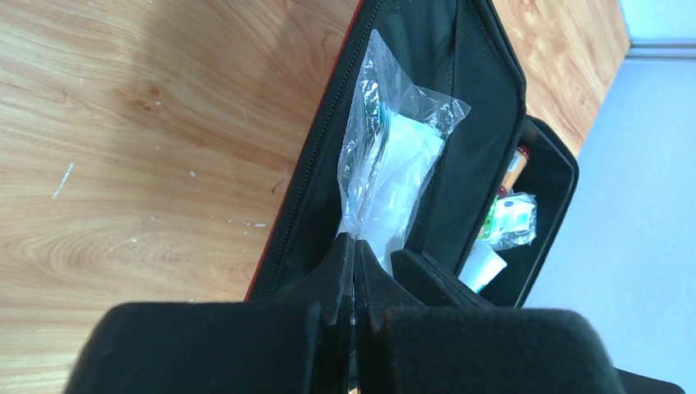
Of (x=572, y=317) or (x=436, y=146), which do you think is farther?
(x=436, y=146)

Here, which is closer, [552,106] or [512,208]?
[512,208]

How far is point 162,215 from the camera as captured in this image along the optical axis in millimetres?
243

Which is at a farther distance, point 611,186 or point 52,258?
point 611,186

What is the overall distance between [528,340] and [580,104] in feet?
2.317

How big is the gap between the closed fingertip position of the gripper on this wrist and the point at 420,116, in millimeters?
67

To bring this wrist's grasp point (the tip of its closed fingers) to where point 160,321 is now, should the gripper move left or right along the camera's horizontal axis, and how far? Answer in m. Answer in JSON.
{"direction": "left", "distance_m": 0.017}

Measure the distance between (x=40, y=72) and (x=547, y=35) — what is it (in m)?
0.534

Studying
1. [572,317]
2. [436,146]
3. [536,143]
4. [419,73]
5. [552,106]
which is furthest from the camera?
[552,106]

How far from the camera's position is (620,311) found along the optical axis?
0.619m

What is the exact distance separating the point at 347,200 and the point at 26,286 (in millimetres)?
208

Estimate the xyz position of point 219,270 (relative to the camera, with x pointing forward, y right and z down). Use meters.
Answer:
(0.284, -0.108, 0.056)

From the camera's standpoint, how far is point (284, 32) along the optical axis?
0.834 feet

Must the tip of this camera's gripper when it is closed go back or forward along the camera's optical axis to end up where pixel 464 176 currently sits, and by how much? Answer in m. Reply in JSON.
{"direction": "forward", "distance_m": 0.119}

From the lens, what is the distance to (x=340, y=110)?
149 mm

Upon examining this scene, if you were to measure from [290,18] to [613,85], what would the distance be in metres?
0.738

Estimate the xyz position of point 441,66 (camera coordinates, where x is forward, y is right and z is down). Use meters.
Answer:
(0.207, 0.051, -0.079)

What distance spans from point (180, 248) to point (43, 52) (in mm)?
139

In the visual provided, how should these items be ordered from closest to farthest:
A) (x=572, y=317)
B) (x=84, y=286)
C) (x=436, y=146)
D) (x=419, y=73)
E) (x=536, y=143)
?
(x=572, y=317) → (x=436, y=146) → (x=419, y=73) → (x=84, y=286) → (x=536, y=143)

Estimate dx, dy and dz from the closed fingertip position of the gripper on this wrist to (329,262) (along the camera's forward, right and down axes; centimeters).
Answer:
(-3.9, -0.7, 0.1)

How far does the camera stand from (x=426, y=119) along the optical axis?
0.166 meters

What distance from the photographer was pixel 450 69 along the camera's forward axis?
8.43 inches

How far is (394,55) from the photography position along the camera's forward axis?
0.565ft

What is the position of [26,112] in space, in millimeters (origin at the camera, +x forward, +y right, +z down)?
(185, -173, -46)

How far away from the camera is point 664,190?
2.021ft

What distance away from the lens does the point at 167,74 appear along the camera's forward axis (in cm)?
21.8

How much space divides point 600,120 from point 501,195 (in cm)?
46.2
